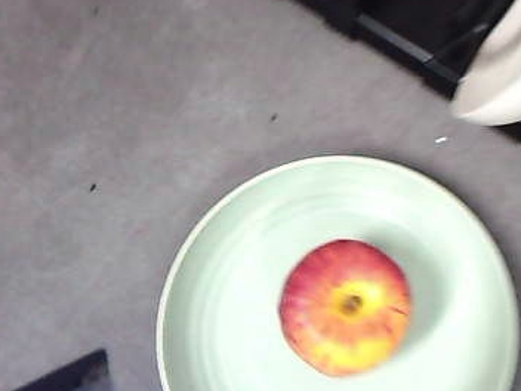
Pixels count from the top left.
### If the hand sits mid-frame, which side of it, right or left, has more room to spare because of the apple?
left

### Suppose two copies of the apple slid sideways at the same speed in opposite directions. Which way, right or left, is the one that exits the photo last going?
left

